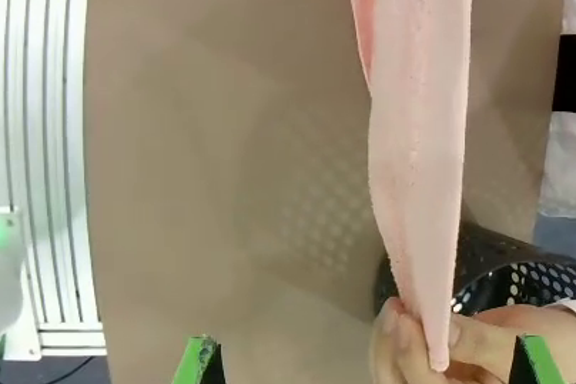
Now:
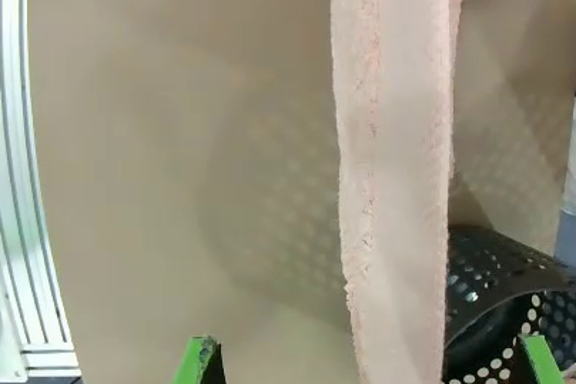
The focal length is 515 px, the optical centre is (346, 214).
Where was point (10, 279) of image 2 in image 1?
[34, 259]
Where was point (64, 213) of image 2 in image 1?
[107, 192]
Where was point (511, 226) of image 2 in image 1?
[494, 222]
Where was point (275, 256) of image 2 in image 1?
[292, 239]
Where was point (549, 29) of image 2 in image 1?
[530, 53]
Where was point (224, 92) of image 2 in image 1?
[257, 93]
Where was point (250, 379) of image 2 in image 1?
[261, 353]
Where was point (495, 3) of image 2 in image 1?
[485, 30]
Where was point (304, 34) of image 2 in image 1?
[326, 49]
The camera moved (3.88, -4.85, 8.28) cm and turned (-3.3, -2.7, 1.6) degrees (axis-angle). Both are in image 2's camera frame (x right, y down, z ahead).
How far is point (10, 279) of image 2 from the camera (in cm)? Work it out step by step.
In image 1: (34, 259)
Lens distortion: too large to triangulate
Estimated depth: about 59.8 cm
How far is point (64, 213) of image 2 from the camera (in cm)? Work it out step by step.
In image 1: (107, 192)
Lens distortion: too large to triangulate
Estimated depth: about 46.7 cm
